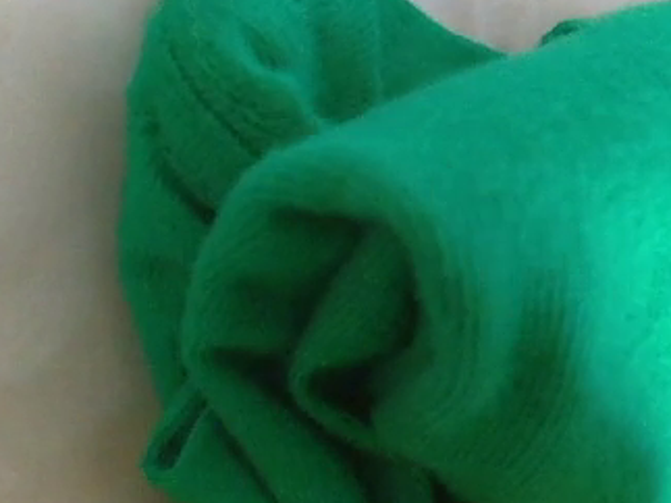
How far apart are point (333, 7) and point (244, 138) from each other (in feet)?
0.062

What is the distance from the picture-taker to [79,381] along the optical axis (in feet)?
0.248

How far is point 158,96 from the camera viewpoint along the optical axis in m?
0.070

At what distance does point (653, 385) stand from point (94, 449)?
54 millimetres

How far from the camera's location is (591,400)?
0.235ft

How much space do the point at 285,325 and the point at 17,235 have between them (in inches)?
0.93

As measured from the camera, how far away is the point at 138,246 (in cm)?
7.3

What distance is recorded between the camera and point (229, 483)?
0.244 ft

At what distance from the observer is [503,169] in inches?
2.61

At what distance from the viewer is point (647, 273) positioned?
0.244 feet

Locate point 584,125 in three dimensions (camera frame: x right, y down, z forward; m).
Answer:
(0.022, -0.011, 0.072)

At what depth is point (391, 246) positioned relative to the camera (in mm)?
66

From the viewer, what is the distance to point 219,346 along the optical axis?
0.070 metres

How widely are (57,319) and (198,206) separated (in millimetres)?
16

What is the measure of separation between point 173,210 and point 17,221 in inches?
0.50

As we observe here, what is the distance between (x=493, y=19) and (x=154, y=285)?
6.8cm

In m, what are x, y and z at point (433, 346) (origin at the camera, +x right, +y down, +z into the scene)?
(0.008, 0.008, 0.067)

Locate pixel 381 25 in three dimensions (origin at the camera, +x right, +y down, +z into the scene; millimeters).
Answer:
(5, -24, 88)
